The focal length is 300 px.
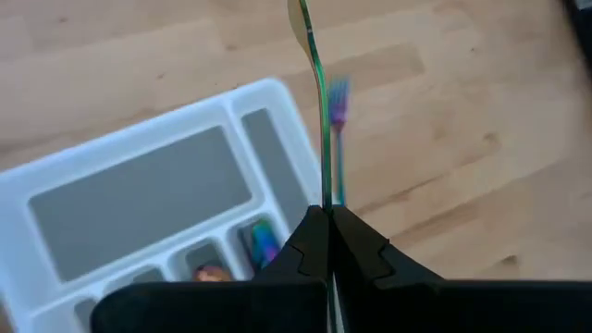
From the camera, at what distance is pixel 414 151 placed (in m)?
0.40

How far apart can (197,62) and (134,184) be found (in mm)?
155

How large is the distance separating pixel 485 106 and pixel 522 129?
0.07 meters

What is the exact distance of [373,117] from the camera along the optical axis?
0.39 metres

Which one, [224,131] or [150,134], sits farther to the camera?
[224,131]

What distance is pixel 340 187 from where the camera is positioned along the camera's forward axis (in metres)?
0.37

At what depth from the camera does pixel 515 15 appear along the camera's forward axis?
0.45 m

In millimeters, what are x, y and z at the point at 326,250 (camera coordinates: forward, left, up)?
(71, -7, -19)

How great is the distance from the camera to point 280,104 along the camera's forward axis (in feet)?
1.09

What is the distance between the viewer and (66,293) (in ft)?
0.89

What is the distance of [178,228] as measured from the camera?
12.74 inches

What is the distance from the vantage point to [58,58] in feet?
1.04

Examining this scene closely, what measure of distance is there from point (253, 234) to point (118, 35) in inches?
10.58

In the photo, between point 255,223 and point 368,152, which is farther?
point 368,152

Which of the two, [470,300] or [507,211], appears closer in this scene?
[470,300]

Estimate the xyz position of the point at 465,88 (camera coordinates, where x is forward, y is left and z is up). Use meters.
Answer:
(0.424, -0.239, 0.116)

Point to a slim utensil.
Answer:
(325, 116)

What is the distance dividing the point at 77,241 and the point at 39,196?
0.193ft
